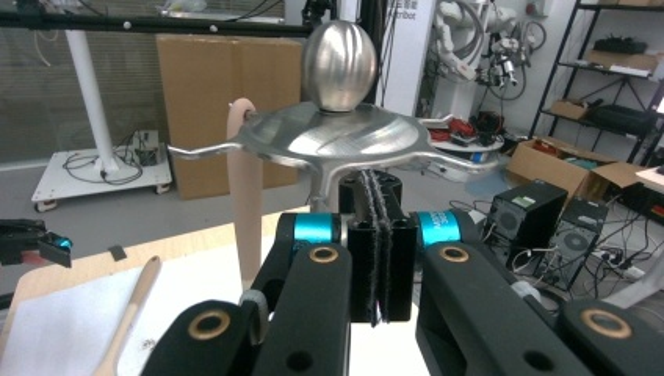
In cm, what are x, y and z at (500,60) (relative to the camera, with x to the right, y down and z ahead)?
(132.6, -100.1, 267.5)

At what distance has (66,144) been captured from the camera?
89.75 inches

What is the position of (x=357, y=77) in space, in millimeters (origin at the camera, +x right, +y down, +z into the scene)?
(10, -44, 136)

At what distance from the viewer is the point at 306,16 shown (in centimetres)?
124.8

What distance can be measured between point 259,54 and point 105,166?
116.6 centimetres

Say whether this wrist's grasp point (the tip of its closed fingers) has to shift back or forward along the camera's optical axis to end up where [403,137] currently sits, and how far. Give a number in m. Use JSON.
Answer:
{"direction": "forward", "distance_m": 0.024}

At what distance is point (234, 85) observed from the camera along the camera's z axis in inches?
71.83

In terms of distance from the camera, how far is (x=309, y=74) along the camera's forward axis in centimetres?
14.0

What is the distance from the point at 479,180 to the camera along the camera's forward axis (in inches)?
100.64

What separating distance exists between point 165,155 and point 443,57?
2109 millimetres

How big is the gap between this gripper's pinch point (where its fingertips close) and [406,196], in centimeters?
220.3

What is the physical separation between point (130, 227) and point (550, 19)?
341.2 cm

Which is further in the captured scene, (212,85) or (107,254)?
(212,85)

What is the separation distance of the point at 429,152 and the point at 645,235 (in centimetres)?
268.0

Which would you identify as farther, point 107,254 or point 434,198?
point 434,198

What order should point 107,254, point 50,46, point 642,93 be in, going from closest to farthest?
point 107,254, point 50,46, point 642,93

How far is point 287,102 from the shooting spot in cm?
199.9

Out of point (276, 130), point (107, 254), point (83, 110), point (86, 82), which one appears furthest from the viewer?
point (83, 110)

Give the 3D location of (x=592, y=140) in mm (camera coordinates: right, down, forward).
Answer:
(2061, -371, 2675)

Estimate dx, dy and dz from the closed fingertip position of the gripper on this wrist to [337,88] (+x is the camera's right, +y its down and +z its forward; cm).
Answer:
(-0.7, -4.7, 2.6)

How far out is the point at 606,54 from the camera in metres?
2.42

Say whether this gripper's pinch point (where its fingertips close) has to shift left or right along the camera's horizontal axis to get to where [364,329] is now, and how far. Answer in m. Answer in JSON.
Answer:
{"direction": "right", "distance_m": 0.040}

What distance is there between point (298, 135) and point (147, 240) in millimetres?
1763

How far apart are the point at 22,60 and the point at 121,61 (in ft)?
1.66

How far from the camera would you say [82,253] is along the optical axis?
1.53 meters

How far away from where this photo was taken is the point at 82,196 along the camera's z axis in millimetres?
1928

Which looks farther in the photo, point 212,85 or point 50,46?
point 50,46
